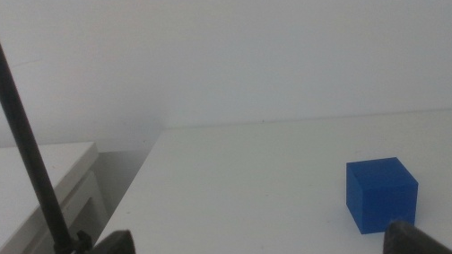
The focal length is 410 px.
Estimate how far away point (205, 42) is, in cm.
59.5
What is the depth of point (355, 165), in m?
0.402
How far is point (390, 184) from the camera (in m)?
0.363
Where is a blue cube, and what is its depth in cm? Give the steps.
Position in the image: (380, 182)
Opposite edges: (346, 199), (416, 191)
Size in the image = sqrt((416 - 346)^2 + (199 - 191)^2) = 70 px
Physical size: about 6.9 cm
Depth = focal length * physical size / size in the image = 410 * 6.9 / 70 = 40.4 cm
